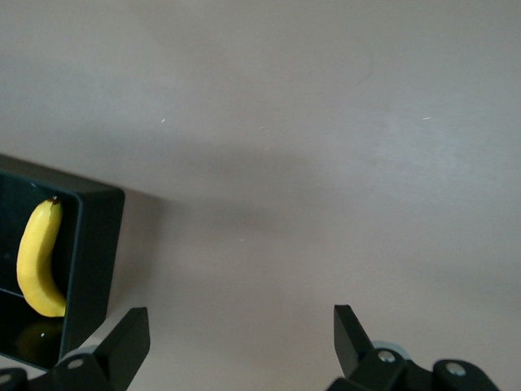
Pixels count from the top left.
**If the gripper were to line up with the box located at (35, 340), would it shift left or right?**
Aligning the TCP with the box requires a shift to the left.

**How far ahead, along the approach direction, is the banana located at (42, 295) from the gripper fingers?**
Along the gripper's pointing direction, the banana located at (42, 295) lies ahead of the fingertips by 0.286 metres.

**Is the box beyond where the jaws end up after a 0.16 metres advance along their pointing direction?**
yes

**In the wrist cam view, is the box up or down from where the gripper points, and by how much?**
The tool-frame vertical offset from the gripper line to the box comes out to 0.174 metres down.

**The gripper must shift which way to line up with the banana located at (42, 295), left or right?**
With respect to the fingers, the banana located at (42, 295) is located on the left.

